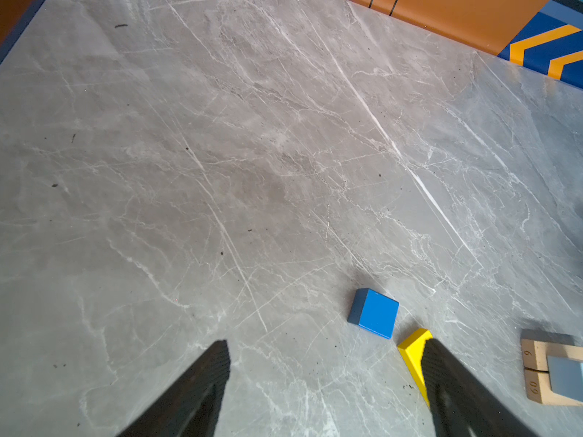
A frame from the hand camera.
The left-right offset of the yellow block near [411, 348] with respect to the end effector is 7.6 cm to the right.
Looking down the gripper's axis, the fingertips are behind the yellow block near [411, 348] by 8.1 cm.
